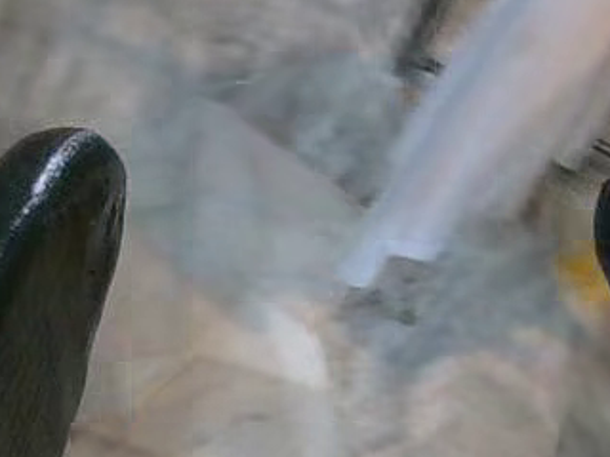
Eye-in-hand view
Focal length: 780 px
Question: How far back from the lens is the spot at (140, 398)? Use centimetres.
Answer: 83.9 cm.

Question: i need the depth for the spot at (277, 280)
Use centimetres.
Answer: 93.9 cm.

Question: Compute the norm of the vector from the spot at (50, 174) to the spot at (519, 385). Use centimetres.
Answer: 92.4 cm.

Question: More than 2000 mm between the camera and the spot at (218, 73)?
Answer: No.

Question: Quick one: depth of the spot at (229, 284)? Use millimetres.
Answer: 921 mm.

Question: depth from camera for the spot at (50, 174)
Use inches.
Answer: 3.3 in.

